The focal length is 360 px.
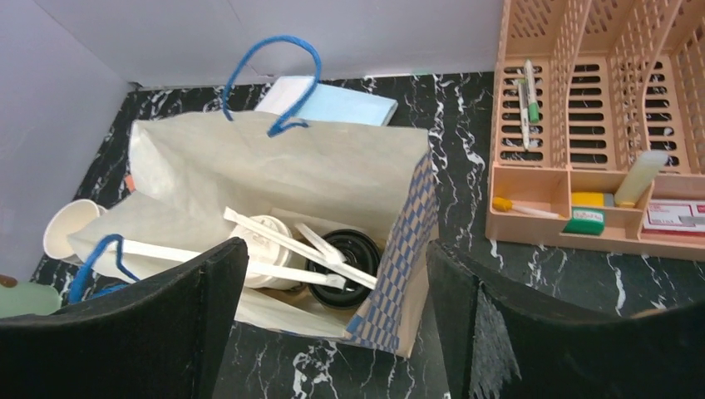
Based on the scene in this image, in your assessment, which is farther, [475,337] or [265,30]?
[265,30]

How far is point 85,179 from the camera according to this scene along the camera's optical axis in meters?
0.754

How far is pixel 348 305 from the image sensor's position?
0.382 meters

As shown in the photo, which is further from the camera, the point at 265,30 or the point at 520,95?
the point at 265,30

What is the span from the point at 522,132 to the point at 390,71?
26.3 centimetres

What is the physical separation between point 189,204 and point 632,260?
521 millimetres

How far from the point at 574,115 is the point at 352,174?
391 millimetres

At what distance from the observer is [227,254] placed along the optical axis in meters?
0.129

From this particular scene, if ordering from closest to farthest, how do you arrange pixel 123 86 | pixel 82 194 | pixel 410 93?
pixel 410 93, pixel 82 194, pixel 123 86

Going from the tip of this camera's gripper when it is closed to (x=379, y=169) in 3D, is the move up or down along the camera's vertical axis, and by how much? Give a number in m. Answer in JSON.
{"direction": "up", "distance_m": 0.048}

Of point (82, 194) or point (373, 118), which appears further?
point (82, 194)

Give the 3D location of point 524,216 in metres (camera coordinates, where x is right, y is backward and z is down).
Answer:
(0.193, -0.406, 0.015)

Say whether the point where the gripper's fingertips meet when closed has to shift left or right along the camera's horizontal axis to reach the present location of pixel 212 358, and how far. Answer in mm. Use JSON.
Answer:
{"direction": "left", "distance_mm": 37}

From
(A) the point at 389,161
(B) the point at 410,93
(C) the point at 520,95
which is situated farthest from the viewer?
(B) the point at 410,93

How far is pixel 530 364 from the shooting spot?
0.065m

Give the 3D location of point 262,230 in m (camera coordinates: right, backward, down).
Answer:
(-0.109, -0.433, 0.033)

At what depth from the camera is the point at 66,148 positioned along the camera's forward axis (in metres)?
0.751

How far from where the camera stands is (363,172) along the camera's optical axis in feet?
1.103

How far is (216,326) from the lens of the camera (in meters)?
0.119

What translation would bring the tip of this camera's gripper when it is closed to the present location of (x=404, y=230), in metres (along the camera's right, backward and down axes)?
(0.043, -0.100, 0.001)

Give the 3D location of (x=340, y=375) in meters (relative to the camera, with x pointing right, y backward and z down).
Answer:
(-0.016, -0.463, 0.222)

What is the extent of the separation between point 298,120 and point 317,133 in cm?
2.2

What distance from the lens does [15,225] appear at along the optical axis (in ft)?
2.213

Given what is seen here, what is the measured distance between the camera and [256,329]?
51.7 cm

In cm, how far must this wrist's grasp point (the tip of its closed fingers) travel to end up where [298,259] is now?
31.7

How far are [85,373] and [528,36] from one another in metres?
0.652

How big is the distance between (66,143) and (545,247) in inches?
36.19
